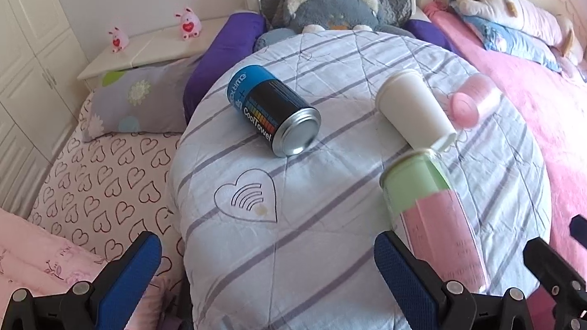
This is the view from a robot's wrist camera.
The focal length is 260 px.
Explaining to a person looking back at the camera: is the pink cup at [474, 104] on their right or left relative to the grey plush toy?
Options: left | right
left
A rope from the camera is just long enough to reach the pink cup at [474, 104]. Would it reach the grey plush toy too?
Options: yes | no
no
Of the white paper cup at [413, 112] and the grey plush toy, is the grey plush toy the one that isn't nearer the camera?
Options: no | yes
yes
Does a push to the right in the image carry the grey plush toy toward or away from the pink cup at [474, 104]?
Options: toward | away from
toward
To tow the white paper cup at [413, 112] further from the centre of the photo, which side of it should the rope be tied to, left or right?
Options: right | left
right
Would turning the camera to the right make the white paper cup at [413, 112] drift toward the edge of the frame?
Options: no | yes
no
